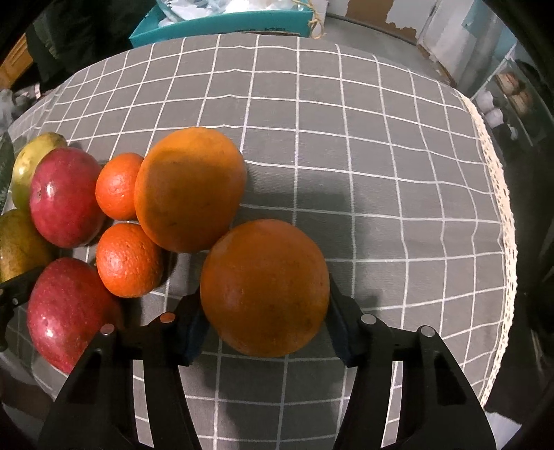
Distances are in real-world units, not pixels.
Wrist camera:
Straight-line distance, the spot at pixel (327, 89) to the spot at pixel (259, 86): 6.0 cm.
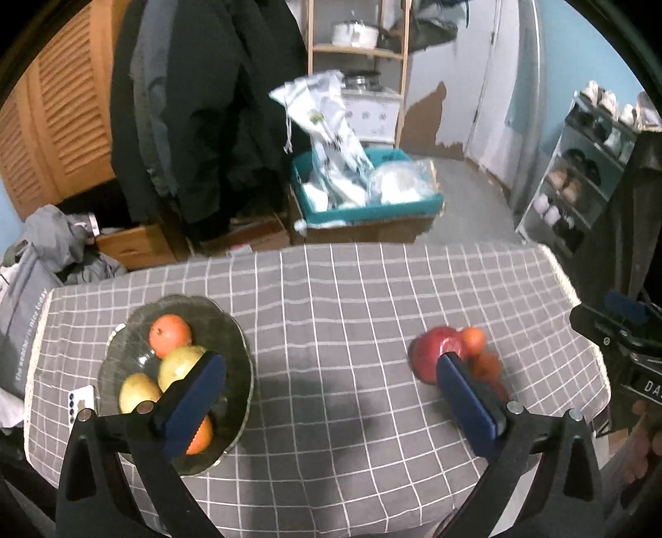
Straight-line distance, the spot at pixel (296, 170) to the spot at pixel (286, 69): 27.3 cm.
